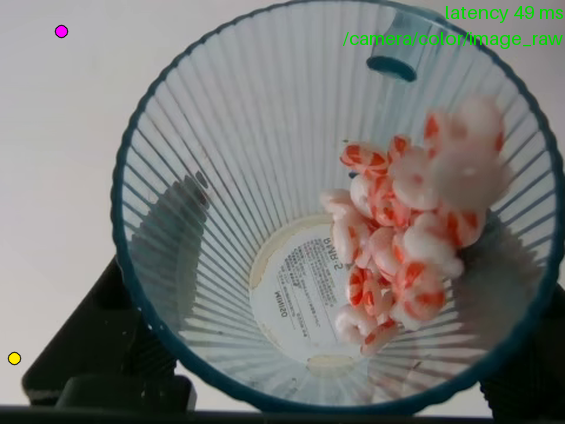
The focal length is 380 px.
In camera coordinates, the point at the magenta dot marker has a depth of 30.4cm.
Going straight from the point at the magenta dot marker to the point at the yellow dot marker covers 26.6cm.
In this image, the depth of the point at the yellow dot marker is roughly 30.3cm.
